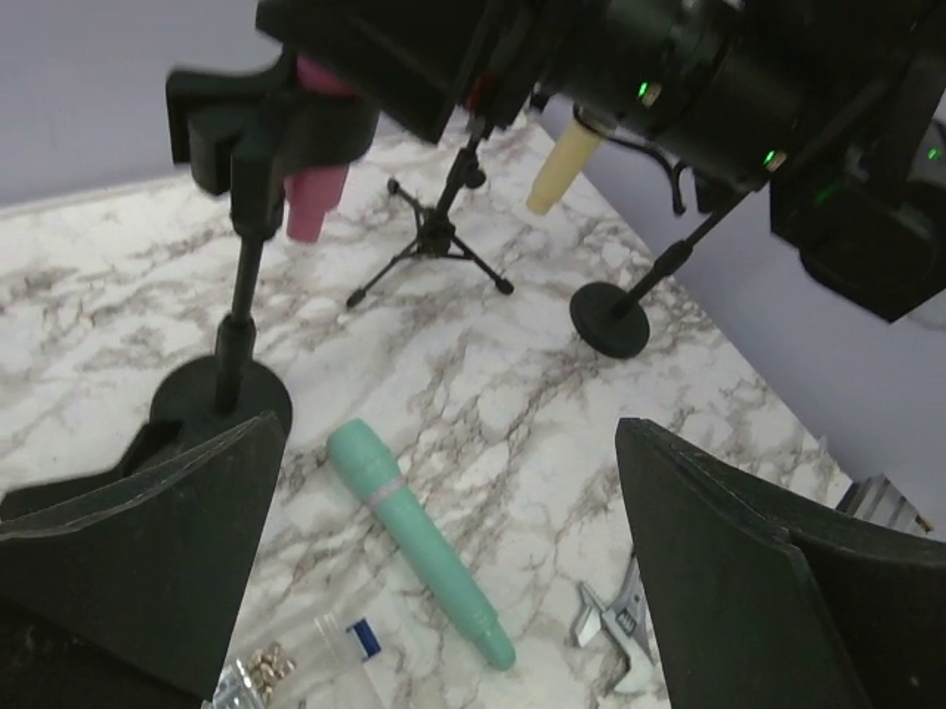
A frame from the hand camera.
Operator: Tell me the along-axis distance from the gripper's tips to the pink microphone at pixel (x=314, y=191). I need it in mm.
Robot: approx. 171 mm
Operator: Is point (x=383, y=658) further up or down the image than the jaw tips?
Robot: down
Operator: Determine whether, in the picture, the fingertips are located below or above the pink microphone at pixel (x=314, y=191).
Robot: below
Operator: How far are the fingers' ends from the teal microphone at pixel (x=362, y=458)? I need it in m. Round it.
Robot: approx. 0.34 m
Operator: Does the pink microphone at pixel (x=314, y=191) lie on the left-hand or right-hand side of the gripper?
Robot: left
